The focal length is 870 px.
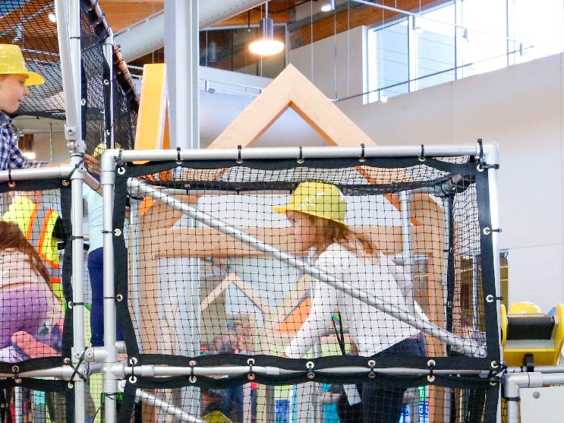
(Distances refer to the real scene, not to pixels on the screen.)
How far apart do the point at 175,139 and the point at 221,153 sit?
3840 millimetres

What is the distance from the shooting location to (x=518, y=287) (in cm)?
1368

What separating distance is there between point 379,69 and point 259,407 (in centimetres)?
1316

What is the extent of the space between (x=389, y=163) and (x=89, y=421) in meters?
1.84

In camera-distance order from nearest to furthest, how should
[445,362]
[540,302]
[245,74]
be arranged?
[445,362] → [540,302] → [245,74]

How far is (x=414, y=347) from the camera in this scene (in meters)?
3.55

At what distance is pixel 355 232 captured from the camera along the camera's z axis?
3589 mm

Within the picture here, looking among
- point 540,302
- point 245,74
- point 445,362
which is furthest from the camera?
point 245,74

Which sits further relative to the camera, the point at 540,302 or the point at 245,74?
the point at 245,74

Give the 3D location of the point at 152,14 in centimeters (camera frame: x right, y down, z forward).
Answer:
(-225, -341, 1505)

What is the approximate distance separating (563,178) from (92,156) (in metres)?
10.2

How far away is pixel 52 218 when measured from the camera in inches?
135

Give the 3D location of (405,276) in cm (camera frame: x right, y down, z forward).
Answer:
(49, 26, 353)

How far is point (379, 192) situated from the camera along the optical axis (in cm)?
357

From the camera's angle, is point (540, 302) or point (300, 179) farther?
point (540, 302)

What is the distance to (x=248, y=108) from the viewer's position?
4304mm

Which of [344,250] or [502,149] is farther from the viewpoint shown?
[502,149]

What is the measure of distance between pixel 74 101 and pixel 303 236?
1.06 metres

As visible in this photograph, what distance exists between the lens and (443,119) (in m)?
14.8

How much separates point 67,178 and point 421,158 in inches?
52.1

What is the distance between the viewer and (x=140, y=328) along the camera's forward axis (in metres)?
3.49

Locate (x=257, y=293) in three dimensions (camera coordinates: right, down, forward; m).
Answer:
(-0.16, 0.53, 5.63)

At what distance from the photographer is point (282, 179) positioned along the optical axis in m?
3.88
